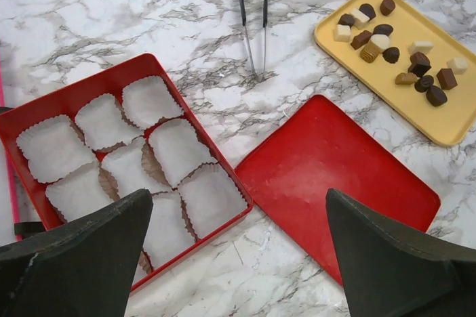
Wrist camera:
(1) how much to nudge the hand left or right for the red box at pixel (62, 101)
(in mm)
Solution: Estimate: 230 millimetres left.
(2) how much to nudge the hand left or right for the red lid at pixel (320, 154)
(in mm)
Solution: Estimate: 110 millimetres right.
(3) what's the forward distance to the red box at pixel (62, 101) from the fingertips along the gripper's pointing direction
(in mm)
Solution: 210 millimetres along the approach axis.
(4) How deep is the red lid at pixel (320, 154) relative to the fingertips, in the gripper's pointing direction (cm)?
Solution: 20.1 centimetres along the approach axis.
